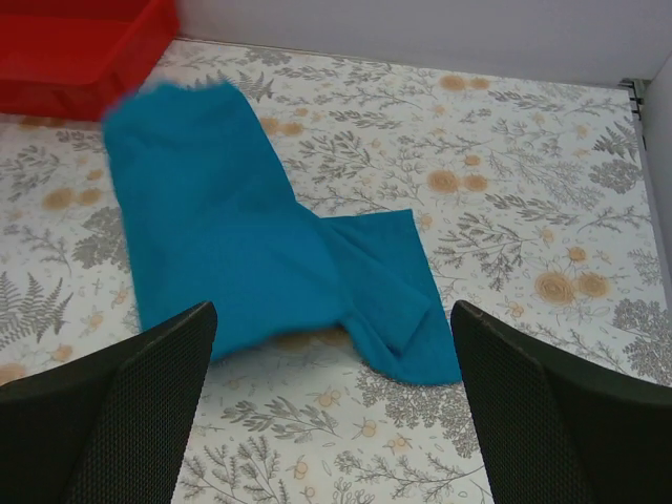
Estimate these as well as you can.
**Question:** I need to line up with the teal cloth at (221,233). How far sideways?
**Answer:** Left: 4.8 inches.

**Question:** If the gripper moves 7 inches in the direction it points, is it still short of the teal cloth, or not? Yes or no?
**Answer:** Yes.

